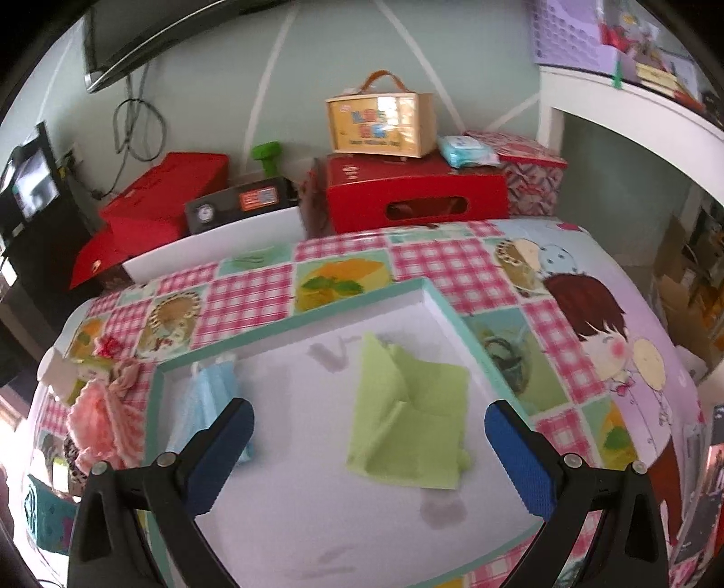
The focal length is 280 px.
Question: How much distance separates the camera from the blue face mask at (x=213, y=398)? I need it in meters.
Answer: 0.196 m.

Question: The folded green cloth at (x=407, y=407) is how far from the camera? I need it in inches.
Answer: 7.3 in.

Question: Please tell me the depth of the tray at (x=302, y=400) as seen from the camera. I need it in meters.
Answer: 0.221 m.

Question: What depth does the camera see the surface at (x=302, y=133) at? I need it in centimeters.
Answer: 55.4 cm.

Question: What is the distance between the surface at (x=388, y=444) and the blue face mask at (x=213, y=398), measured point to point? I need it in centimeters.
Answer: 14.3 cm.

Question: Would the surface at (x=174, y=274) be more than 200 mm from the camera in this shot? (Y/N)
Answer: Y.

